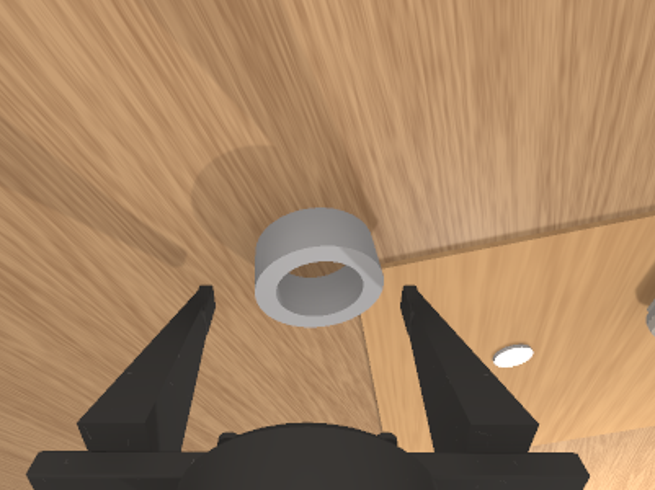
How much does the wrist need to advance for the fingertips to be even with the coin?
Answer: 3.5 centimetres.
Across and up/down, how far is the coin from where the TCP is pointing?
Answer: 11.3 centimetres to the right, 7.2 centimetres down.
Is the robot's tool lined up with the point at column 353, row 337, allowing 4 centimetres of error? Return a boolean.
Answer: False
